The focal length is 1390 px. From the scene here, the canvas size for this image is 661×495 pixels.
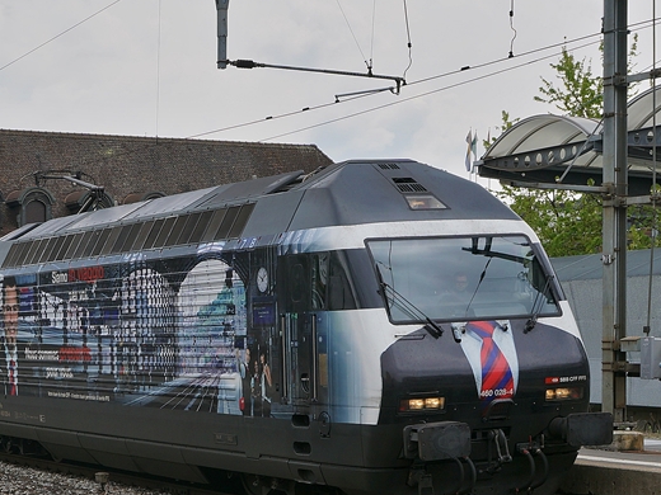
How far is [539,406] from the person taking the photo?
1280cm

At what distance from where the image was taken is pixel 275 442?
13.1m

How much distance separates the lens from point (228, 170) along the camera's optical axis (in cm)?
5917

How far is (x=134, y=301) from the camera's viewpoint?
1565 cm

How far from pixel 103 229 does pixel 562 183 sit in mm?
10928

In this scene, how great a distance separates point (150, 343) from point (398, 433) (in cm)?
423

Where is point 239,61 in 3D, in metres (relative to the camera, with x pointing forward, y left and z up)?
(19.40, 1.27, 2.57)

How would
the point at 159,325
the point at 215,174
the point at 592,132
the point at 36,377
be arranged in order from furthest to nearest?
the point at 215,174, the point at 592,132, the point at 36,377, the point at 159,325

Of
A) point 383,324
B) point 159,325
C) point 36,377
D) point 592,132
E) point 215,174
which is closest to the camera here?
point 383,324

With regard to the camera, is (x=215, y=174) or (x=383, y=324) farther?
(x=215, y=174)

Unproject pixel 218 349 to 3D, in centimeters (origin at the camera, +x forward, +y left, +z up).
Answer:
(1397, 113, -103)

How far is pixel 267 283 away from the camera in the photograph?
43.5 feet

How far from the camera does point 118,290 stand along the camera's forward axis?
1591 cm

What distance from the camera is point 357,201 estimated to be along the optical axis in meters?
12.9

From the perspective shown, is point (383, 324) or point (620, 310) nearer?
point (383, 324)

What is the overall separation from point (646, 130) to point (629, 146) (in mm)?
735

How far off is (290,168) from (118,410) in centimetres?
4601

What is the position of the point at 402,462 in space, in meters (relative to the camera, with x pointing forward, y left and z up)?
(12.16, -0.63, -1.88)

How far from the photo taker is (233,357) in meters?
13.7

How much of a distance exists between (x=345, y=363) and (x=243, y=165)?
159ft

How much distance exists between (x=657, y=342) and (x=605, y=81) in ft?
12.7

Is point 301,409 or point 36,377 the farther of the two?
point 36,377

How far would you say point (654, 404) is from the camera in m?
25.2
